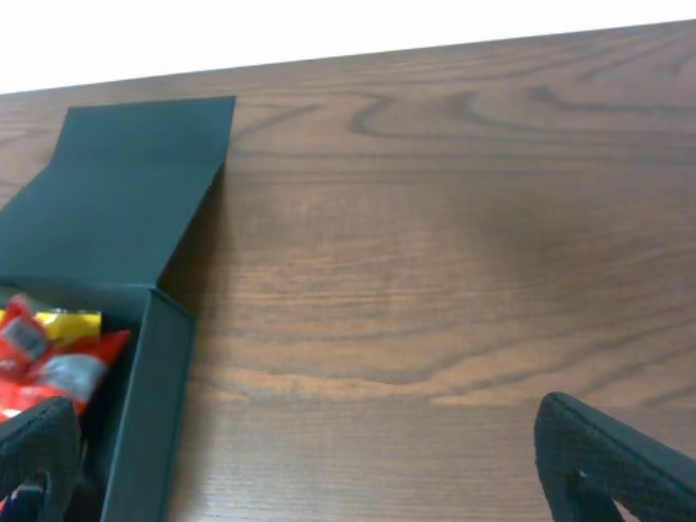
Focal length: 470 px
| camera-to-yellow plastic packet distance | 0.40 m. |
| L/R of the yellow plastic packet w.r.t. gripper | Left. |
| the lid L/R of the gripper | Left. |
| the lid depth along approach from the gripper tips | 0.30 m. |
